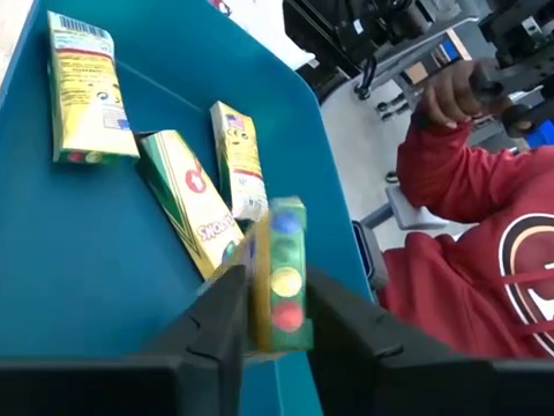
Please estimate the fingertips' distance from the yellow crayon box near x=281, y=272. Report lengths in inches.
1.0 inches.
